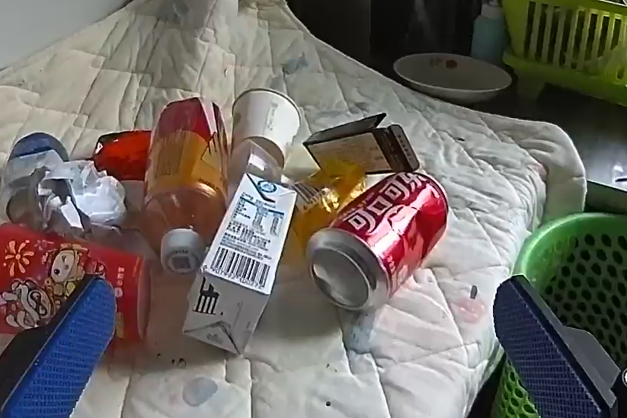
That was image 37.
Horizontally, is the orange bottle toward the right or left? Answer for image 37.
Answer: Left.
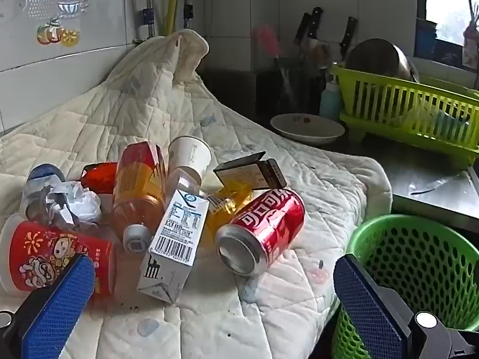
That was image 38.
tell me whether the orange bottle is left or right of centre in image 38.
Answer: Left.
